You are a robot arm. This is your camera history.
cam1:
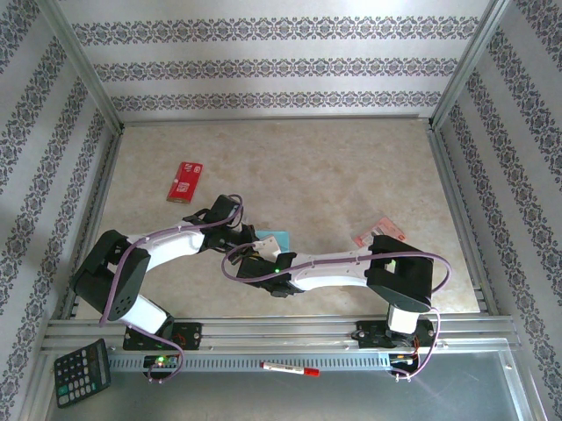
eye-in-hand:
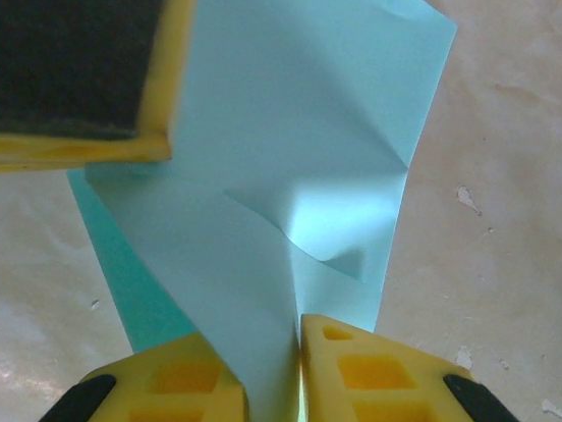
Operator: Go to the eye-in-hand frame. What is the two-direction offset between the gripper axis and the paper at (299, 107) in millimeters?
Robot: 6 millimeters right, 38 millimeters up
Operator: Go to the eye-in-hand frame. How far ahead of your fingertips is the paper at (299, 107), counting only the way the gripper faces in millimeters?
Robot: around 57 millimeters
